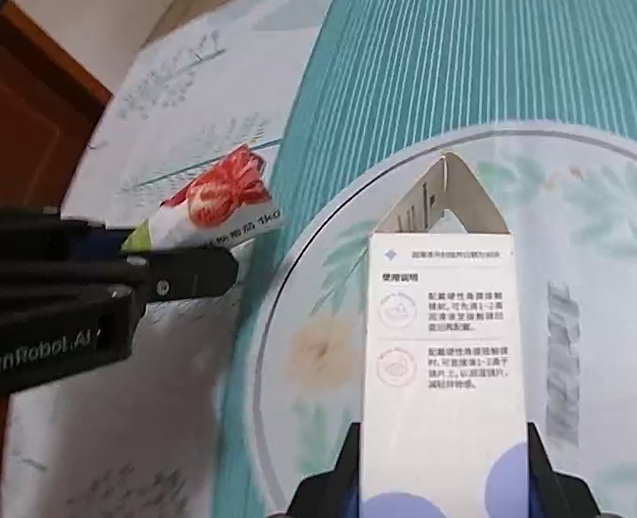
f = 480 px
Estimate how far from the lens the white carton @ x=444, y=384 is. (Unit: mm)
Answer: 91 millimetres
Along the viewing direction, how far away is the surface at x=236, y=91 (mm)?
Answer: 292 millimetres
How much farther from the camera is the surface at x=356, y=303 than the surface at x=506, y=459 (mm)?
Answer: 98 millimetres
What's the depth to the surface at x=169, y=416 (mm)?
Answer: 207 millimetres
